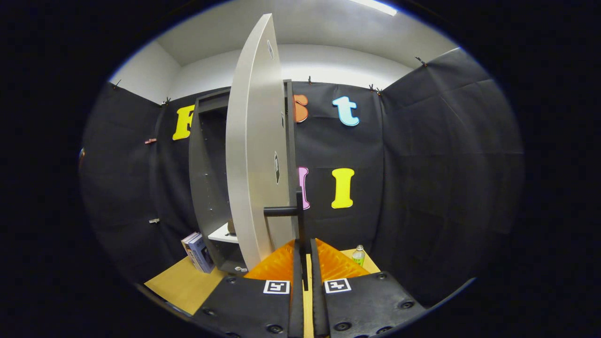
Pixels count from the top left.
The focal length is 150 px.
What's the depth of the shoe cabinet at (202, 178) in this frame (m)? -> 0.50 m
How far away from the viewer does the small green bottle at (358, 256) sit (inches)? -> 23 in
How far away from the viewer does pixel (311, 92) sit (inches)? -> 37 in
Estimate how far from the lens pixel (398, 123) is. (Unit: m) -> 0.85 m
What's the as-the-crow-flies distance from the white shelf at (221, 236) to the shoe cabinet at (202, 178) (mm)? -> 264 mm
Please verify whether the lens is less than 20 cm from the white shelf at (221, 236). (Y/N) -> N
